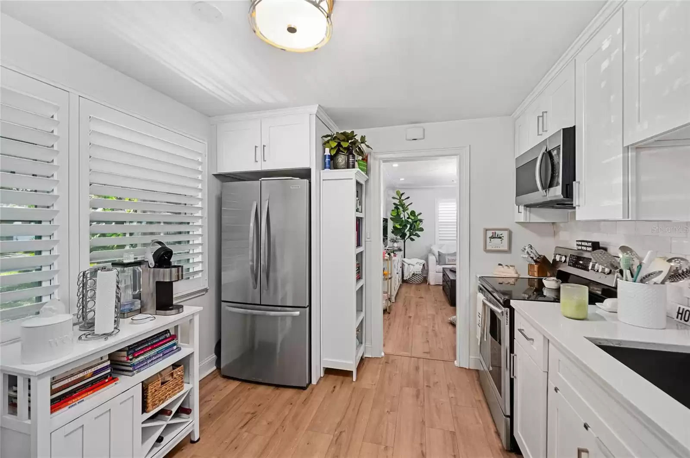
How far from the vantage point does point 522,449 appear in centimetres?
166

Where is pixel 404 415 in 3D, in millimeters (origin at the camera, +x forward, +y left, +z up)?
(2209, -442, -1388)

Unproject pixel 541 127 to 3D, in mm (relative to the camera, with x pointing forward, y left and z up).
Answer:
(2172, -1442, 745)

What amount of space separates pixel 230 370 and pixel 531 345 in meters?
2.45

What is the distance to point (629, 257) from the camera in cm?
141

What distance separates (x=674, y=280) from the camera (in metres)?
1.40

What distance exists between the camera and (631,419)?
2.78 ft

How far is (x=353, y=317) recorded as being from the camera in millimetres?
2686

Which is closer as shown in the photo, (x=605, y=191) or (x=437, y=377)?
(x=605, y=191)

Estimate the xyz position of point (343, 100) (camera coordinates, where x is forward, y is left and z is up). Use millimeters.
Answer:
(2482, 9, 1076)

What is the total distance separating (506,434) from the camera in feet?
6.00

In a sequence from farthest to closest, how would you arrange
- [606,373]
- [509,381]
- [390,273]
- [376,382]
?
[390,273] > [376,382] > [509,381] > [606,373]

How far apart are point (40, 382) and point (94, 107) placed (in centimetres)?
158

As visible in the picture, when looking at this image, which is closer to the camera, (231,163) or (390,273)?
(231,163)

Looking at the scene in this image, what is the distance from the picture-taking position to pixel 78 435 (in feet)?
4.24

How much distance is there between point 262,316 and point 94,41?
219 centimetres

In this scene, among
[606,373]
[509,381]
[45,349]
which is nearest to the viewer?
[606,373]

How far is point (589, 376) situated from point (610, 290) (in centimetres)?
106

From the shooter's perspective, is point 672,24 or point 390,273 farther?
point 390,273

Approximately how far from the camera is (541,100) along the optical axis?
2.19 metres

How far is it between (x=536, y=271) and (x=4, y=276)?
3592 millimetres

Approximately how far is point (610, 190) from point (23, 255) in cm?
294

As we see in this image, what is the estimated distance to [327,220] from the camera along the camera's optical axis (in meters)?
2.75
